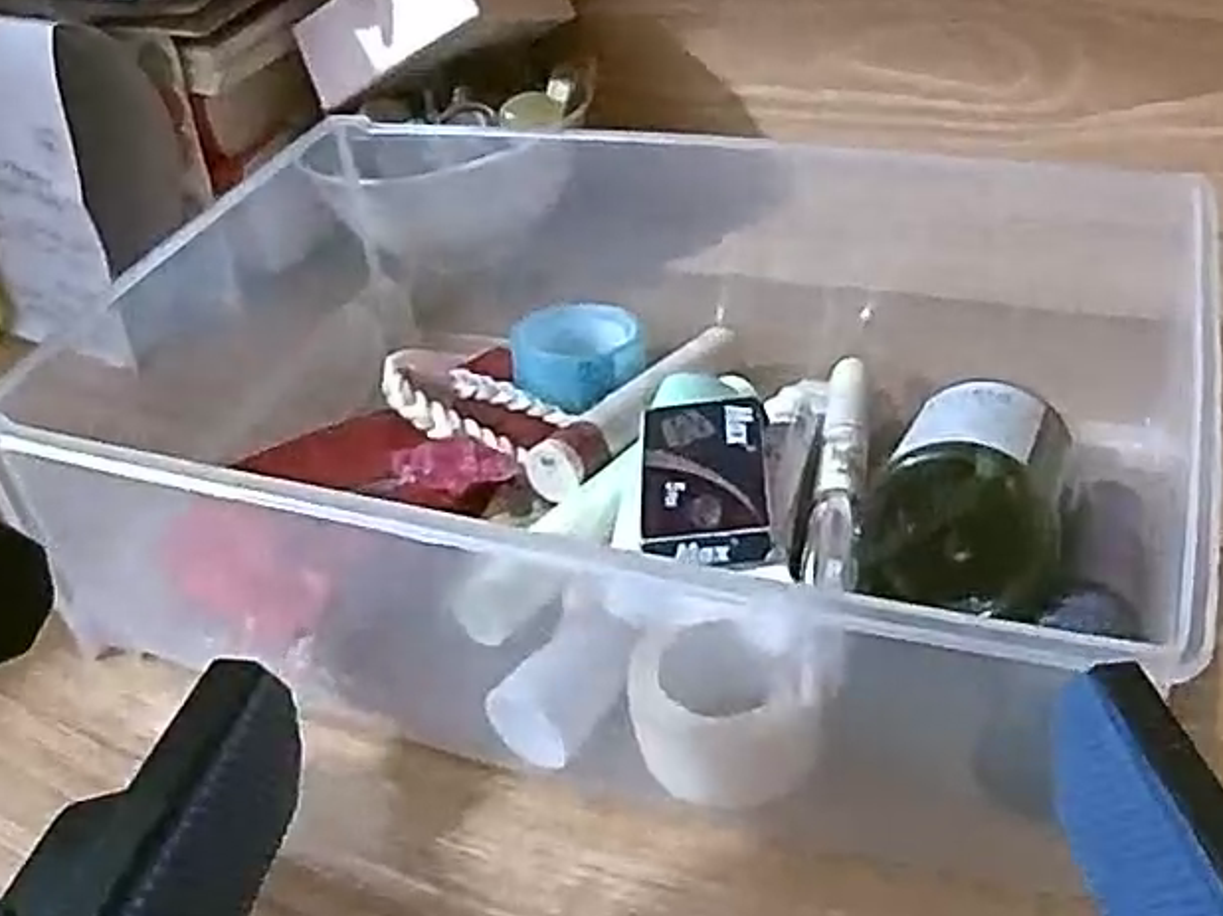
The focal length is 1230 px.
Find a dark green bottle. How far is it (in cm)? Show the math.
Pixel: (960, 529)
Endpoints: (871, 487), (1060, 504)
Apparent size = √((1060 - 871)² + (504 - 487)²) = 190 px
True size ≈ 3.8 cm
Distance = focal length · true size / apparent size = 1230 · 3.8 / 190 = 24.6 cm
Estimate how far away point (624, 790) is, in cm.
23.4
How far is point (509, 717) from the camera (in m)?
0.23
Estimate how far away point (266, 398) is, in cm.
33.8
